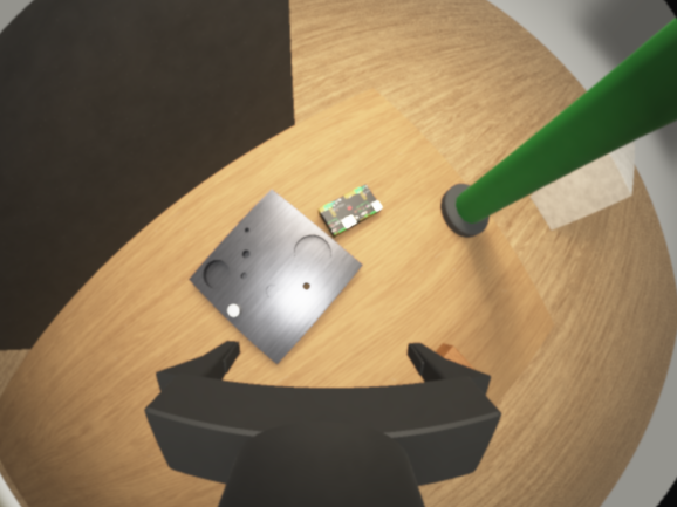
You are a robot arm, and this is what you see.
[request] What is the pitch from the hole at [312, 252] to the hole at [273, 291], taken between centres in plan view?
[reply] ~7.3 cm
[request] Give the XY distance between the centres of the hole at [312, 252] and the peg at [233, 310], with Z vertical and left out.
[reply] ~12.6 cm
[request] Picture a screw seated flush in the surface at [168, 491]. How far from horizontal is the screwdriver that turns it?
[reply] ~90°
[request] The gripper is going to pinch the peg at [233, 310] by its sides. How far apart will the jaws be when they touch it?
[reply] ~1.5 cm
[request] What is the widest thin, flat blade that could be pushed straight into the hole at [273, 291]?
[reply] ~1.8 cm
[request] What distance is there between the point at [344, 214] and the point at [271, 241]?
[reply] ~10.8 cm
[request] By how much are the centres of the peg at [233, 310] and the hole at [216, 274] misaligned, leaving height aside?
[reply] ~5.7 cm
